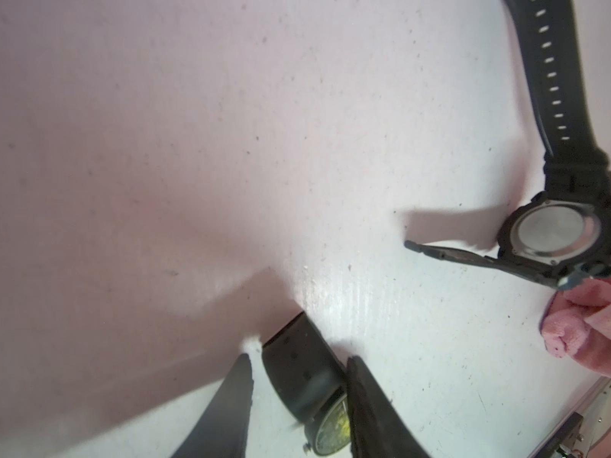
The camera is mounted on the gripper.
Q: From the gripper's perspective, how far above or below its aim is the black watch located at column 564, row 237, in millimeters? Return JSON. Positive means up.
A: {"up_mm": 21}
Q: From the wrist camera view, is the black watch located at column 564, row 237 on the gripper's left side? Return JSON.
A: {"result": false}
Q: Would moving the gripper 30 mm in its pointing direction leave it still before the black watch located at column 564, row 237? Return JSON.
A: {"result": true}
